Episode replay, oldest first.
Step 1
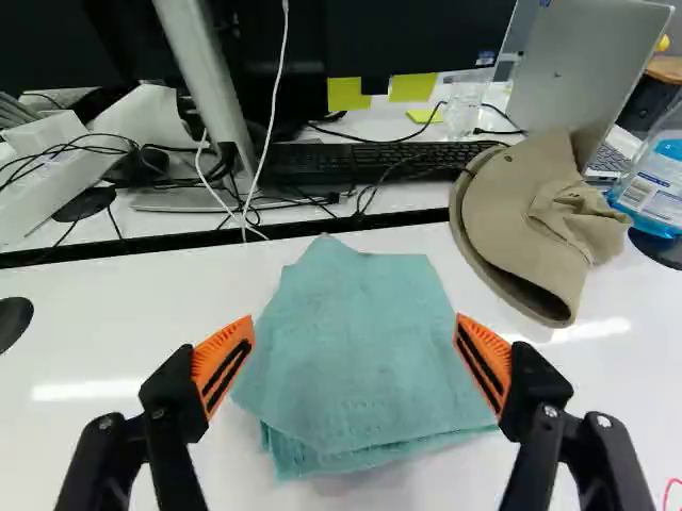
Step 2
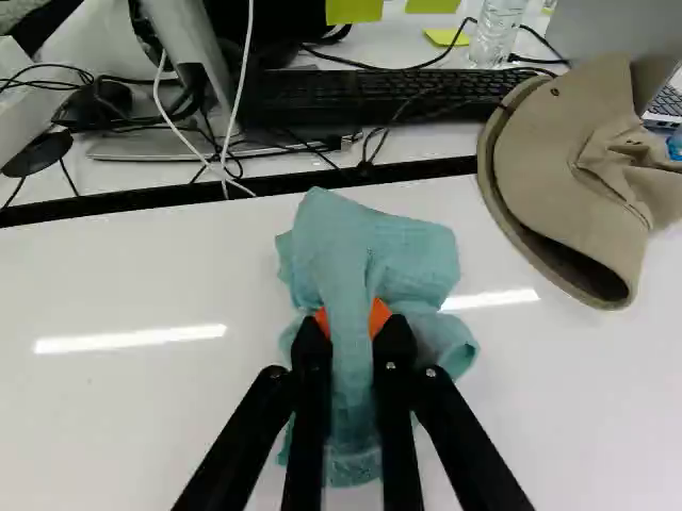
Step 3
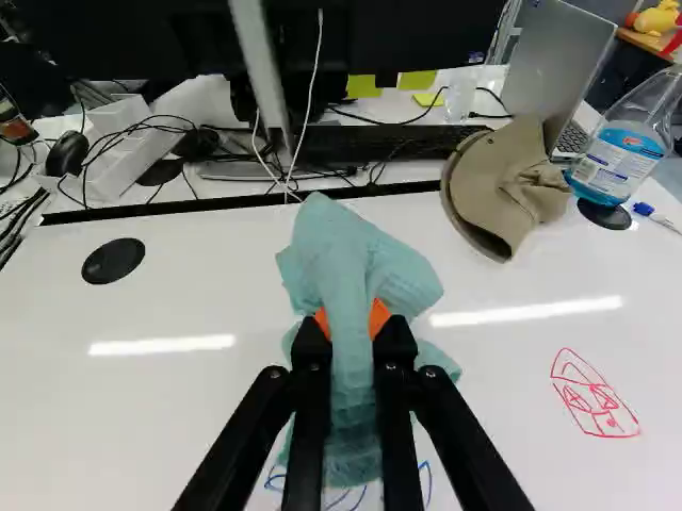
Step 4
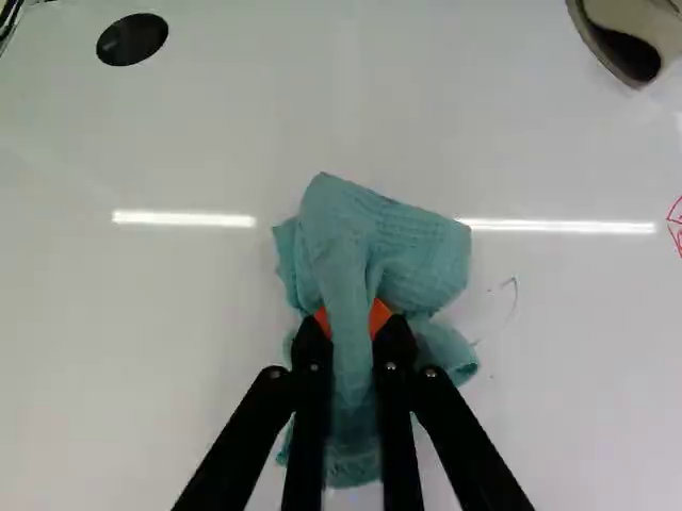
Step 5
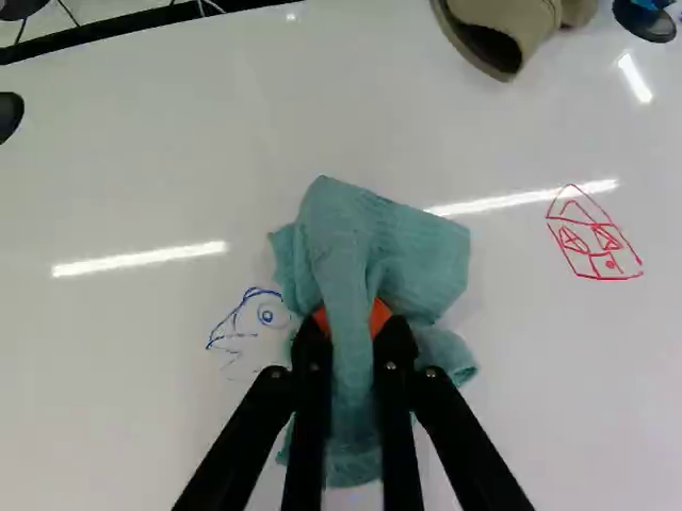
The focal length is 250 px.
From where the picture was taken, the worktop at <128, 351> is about 0.21 metres away.
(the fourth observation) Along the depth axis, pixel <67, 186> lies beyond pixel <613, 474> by 0.06 metres.
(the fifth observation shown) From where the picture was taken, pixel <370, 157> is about 0.26 metres away.
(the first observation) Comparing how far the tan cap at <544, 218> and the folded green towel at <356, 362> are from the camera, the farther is the tan cap.
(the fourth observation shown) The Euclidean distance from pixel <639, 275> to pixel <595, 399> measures 0.12 metres.
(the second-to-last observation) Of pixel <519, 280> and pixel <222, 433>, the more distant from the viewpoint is pixel <519, 280>.
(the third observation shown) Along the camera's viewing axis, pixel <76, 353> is 0.30 metres out.
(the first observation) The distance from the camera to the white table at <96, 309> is 0.27 metres.
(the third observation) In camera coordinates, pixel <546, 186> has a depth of 0.43 metres.
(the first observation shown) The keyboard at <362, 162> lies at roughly 0.41 metres from the camera.
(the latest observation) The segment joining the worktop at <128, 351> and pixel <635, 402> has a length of 0.42 metres.
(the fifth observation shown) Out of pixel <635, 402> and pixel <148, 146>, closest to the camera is pixel <635, 402>.
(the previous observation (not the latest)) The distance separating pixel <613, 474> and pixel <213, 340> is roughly 0.33 metres.
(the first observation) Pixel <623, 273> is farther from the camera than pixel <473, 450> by 0.11 metres.
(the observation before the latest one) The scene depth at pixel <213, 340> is 0.21 metres.
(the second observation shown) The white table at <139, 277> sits 0.23 metres from the camera.
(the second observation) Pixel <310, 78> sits 0.34 metres from the camera.
